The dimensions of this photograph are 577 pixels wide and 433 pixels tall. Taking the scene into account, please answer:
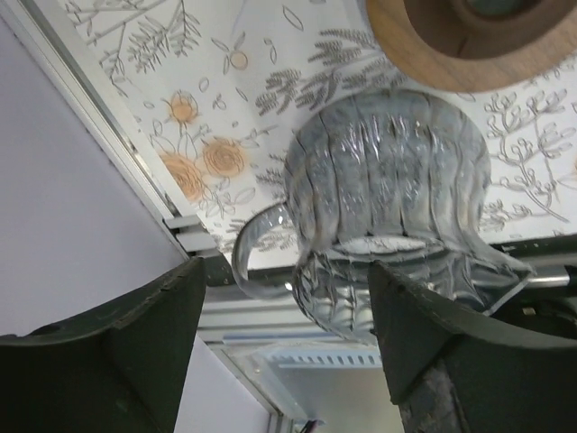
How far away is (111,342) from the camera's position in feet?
0.234

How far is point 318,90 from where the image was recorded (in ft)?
0.610

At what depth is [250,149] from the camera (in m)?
0.218

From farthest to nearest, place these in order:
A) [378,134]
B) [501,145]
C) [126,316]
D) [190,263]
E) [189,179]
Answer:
1. [189,179]
2. [501,145]
3. [378,134]
4. [190,263]
5. [126,316]

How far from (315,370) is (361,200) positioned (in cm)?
31.4

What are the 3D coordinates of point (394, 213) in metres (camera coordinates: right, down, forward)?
(0.041, -0.003, 0.139)

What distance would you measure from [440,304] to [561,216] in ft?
0.578

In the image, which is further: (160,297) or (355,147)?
(355,147)

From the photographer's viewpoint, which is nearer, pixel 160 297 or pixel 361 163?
pixel 160 297

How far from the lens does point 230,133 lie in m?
0.213

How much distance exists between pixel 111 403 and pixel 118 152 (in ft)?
0.730

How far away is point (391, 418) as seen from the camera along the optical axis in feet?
1.447

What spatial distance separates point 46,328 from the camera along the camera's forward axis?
0.074m

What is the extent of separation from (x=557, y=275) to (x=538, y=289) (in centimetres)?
1.8

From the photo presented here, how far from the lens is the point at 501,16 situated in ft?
0.467

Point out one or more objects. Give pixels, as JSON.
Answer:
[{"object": "ribbed glass pitcher", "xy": [388, 189]}]

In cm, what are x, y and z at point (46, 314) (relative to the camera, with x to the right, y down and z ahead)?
(-16.6, 6.5, 23.7)

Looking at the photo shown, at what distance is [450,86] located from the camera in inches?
6.27
